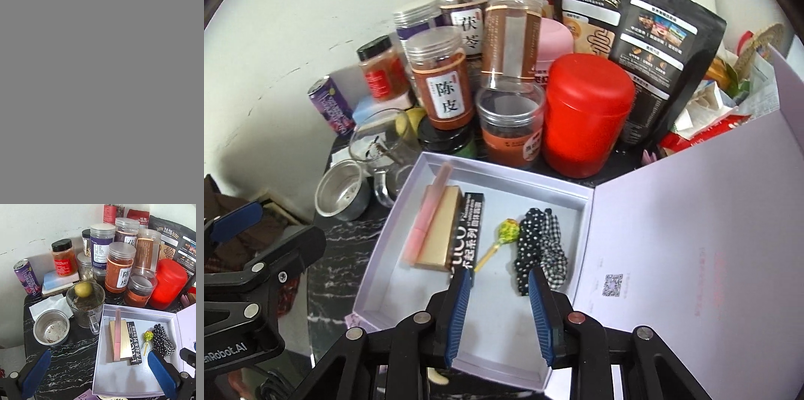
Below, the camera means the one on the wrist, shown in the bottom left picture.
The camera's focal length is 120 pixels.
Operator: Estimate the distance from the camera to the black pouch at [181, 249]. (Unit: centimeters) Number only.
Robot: 28.4
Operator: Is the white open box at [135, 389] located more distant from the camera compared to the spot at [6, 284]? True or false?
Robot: false
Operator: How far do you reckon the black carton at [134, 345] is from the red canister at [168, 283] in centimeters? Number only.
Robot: 19.0
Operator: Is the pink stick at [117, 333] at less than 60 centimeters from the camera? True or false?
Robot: true
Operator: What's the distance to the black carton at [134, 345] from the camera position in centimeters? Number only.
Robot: 27.8
